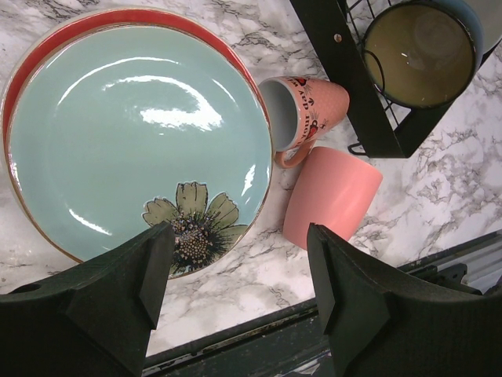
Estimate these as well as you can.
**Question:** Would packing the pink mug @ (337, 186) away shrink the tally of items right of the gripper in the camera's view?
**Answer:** yes

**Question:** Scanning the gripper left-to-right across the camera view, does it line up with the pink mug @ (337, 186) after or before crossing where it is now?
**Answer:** after

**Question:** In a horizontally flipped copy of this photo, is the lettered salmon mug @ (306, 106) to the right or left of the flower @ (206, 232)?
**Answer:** left

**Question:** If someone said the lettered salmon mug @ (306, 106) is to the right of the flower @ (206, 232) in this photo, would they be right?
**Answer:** yes

